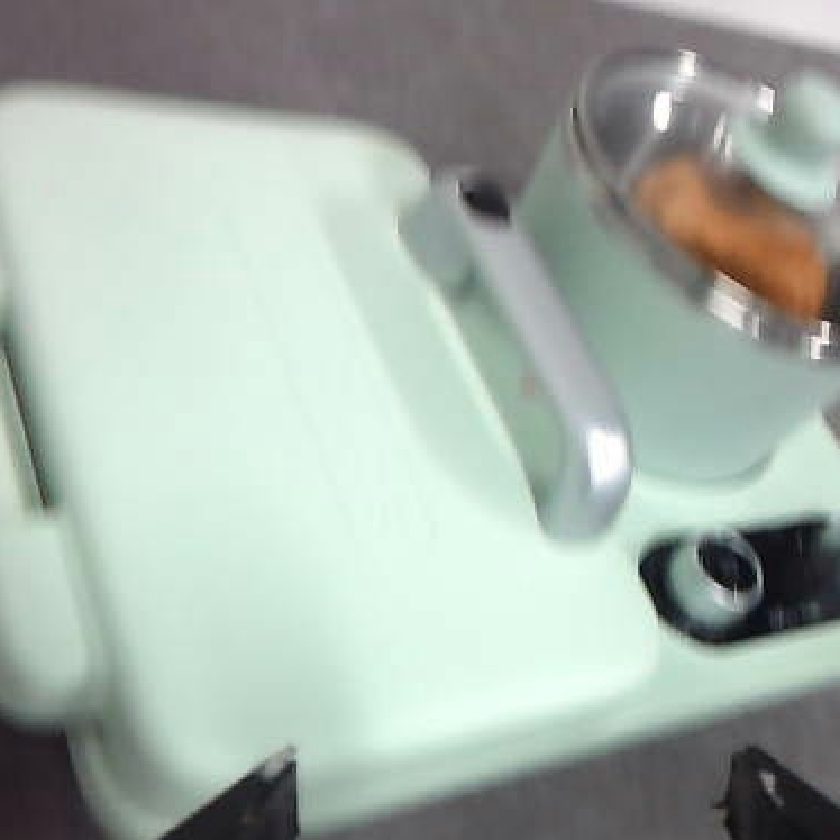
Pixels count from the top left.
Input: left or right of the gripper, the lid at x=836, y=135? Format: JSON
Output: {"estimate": "right"}
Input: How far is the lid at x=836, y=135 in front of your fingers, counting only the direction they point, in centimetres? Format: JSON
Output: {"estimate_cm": 28.9}
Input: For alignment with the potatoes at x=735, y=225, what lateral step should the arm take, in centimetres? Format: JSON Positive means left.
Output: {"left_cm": -8.2}
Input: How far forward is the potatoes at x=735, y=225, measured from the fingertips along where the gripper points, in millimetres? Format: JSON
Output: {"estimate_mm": 299}
